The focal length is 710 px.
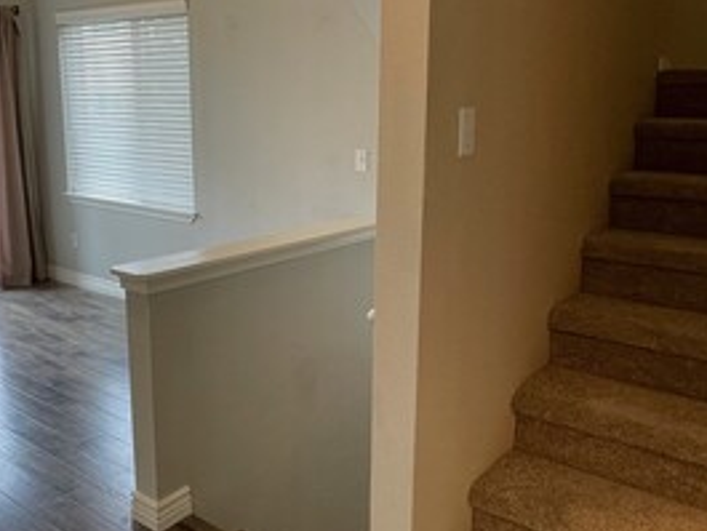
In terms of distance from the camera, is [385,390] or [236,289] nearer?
[385,390]

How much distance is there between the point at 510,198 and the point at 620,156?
38.4 inches

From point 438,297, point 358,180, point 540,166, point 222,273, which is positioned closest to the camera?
point 438,297

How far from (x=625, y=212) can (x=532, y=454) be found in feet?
3.33

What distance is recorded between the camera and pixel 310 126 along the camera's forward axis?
13.2 ft

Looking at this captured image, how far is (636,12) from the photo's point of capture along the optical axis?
8.91 feet

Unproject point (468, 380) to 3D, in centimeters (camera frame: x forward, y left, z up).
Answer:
(189, -31, -31)

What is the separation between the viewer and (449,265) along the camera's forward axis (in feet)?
5.65

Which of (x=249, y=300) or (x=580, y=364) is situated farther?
(x=249, y=300)

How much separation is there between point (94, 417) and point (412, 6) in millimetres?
2595

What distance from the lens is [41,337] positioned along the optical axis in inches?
179

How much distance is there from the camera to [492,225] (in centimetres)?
188

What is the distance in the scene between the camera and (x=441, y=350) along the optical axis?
5.73 ft

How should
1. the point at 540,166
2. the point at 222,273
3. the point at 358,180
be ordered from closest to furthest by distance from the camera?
the point at 540,166
the point at 222,273
the point at 358,180

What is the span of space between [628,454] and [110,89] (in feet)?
14.6

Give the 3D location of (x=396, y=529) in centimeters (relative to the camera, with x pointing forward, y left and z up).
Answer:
(179, -11, -67)

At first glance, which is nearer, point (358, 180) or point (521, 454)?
point (521, 454)

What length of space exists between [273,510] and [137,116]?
10.4ft

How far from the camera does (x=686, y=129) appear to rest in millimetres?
2697

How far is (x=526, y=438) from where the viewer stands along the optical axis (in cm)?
213

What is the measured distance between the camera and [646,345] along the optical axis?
6.93 ft

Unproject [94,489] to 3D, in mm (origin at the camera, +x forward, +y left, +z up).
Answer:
(2697, 966, -842)

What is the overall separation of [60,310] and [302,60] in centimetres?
263
